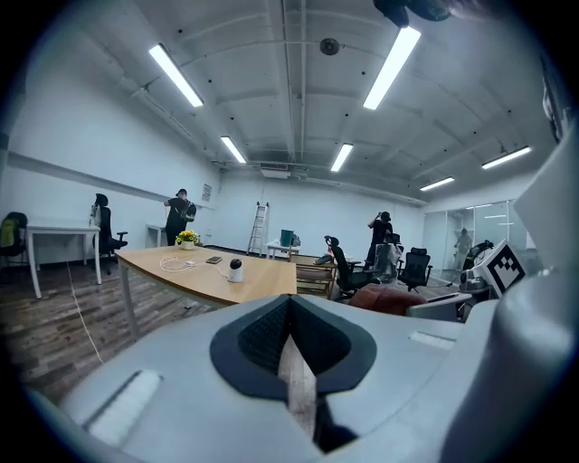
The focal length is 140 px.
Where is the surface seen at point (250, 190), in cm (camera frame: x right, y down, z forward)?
(-142.4, -141.5, 483.6)

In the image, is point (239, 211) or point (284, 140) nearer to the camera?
point (284, 140)

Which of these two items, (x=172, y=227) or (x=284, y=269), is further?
(x=172, y=227)

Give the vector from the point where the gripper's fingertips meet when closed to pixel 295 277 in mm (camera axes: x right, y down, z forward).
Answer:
(34, 259, 738)

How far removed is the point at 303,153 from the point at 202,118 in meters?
3.029

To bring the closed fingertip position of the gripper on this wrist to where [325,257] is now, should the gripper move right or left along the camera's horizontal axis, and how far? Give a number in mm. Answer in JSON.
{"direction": "right", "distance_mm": 510}

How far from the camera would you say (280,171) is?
4.091m

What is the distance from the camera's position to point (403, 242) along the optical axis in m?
4.434

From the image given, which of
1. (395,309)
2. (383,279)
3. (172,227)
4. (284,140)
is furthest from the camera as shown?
(284,140)

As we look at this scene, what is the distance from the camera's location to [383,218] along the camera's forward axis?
257.9 centimetres

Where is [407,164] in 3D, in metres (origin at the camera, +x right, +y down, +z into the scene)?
(4.004, -2.182, 3.495)

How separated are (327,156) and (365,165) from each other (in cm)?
147.5

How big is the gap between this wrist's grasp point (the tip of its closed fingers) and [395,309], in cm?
17.9

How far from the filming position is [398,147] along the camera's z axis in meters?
2.763

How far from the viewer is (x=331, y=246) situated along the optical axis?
1.896m

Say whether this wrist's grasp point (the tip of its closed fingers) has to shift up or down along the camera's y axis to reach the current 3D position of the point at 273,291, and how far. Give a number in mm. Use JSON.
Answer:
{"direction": "down", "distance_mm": 239}

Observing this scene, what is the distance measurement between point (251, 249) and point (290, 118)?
13.169 feet

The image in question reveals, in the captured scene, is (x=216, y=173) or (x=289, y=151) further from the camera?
(x=216, y=173)

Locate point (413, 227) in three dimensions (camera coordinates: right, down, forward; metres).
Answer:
(5.096, -0.049, 4.430)

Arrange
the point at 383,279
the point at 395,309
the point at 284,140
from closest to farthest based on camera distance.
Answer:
the point at 395,309
the point at 383,279
the point at 284,140

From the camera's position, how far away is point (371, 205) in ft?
14.993

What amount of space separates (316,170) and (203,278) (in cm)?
477.4

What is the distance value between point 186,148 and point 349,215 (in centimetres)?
547.2

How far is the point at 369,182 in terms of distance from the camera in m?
4.461

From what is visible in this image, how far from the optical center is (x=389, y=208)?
14.884ft

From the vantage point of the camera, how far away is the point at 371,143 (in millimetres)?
3093

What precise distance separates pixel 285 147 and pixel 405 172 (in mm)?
4498
